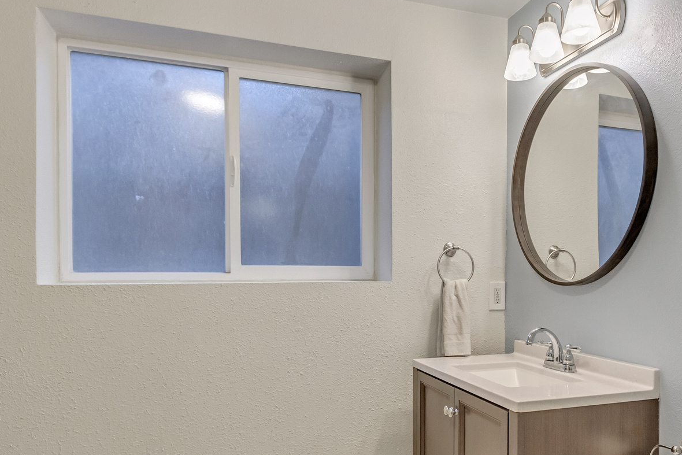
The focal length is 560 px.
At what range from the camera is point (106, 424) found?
71.4 inches

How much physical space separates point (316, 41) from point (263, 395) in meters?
1.24

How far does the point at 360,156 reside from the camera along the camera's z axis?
2262 millimetres

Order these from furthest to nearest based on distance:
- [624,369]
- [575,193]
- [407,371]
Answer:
[407,371], [575,193], [624,369]

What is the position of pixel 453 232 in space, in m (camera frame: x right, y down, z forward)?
(0.44, 0.02, 2.10)

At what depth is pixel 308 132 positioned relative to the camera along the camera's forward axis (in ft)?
7.32

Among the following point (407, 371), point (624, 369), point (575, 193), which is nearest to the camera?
point (624, 369)

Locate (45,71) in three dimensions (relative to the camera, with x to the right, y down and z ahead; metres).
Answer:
(-0.90, -0.47, 1.95)

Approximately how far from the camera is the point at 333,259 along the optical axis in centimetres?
220

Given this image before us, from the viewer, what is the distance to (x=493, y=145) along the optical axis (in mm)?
2162

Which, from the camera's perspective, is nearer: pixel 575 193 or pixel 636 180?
pixel 636 180

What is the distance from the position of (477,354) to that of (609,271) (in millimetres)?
713

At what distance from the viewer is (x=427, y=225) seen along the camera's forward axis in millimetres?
2081

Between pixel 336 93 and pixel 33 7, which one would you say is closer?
pixel 33 7

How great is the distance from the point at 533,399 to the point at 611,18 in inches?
44.4

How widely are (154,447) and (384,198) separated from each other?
1.15 meters

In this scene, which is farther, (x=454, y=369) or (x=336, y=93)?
(x=336, y=93)

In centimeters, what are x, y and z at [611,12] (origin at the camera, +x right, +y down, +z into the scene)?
(79, -63, 159)

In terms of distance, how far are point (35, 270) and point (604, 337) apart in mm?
1712

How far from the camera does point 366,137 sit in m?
2.27

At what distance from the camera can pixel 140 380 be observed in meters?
1.85

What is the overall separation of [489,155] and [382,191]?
44cm

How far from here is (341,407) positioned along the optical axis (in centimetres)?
197
